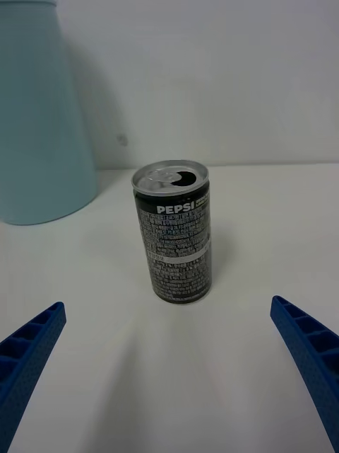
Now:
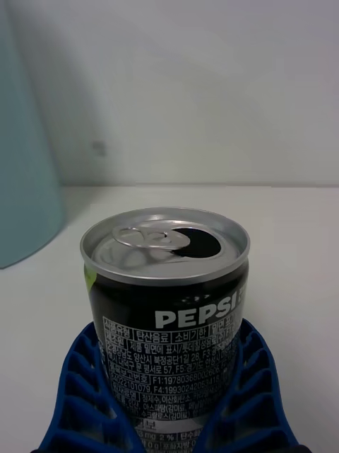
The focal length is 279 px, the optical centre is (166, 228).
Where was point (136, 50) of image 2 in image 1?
[147, 69]
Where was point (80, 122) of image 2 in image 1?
[108, 121]
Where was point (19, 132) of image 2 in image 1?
[72, 126]
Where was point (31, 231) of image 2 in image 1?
[77, 193]
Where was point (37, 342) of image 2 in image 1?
[87, 252]
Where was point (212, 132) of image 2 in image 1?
[203, 124]
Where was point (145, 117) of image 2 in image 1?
[154, 115]
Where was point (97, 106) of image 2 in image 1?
[120, 109]
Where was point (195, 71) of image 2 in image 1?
[188, 81]
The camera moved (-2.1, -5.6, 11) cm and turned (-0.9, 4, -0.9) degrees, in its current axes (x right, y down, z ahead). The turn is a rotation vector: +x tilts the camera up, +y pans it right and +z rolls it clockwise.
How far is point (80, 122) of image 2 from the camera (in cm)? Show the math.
Match in image 1: (108, 121)
Lens distortion: small
Without the rotation = (108, 121) rotated by (0.9, -4, 0.9) degrees = (89, 113)
Parallax in x = 89 - 80 = 9 px, too small to triangulate
Depth by eye ≈ 30.7 cm
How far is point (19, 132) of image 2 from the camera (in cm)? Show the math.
Match in image 1: (72, 126)
Lens distortion: small
Without the rotation = (72, 126) rotated by (0.9, -4, 0.9) degrees = (51, 117)
Parallax in x = 51 - 19 = 32 px
Pixels from centre = 51 - 166 = -115 px
Depth = (focal length · move right - pixels from centre · move ahead) / parallax = (279 · (-2.1) - (-115) · 11) / 32 = (-585.9 - (-1265)) / 32 = 679.1 / 32 = 21.2 cm
